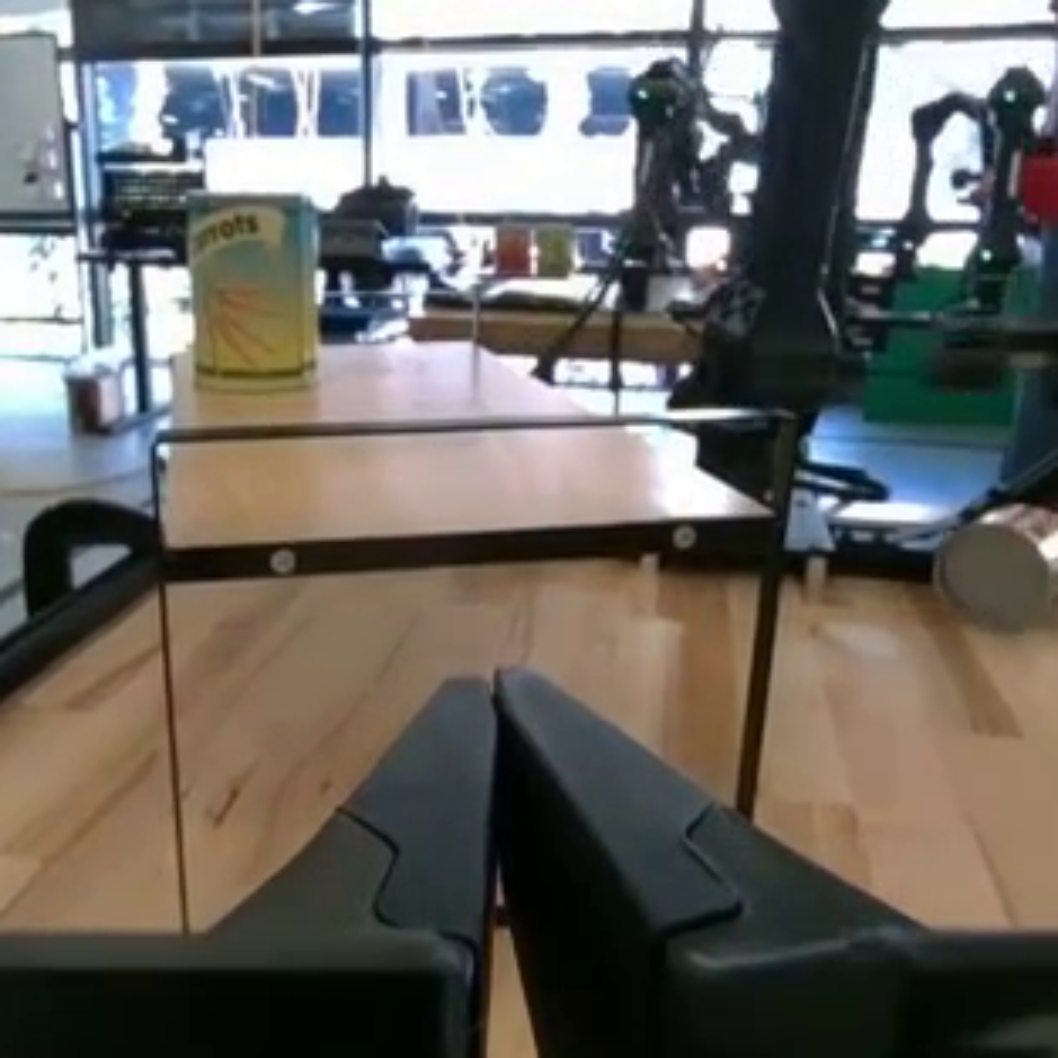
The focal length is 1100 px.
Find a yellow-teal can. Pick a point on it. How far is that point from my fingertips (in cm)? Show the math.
Where the fingertips would meet: at (487, 720), depth ≈ 11.0 cm
Yellow-teal can: at (251, 231), depth ≈ 53.5 cm
Ahead = object depth - fingertip depth = 53.5 - 11.0 = 42.5 cm
Right of the fingertips ≈ -7.6 cm
Down from the fingertips ≈ -16.4 cm
Distance = √(ahead² + right² + down²) = √(42.5² + (-7.6)² + (-16.4)²) = 46.2 cm
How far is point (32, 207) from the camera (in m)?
4.212
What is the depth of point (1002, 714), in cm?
53.8
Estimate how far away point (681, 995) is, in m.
0.057
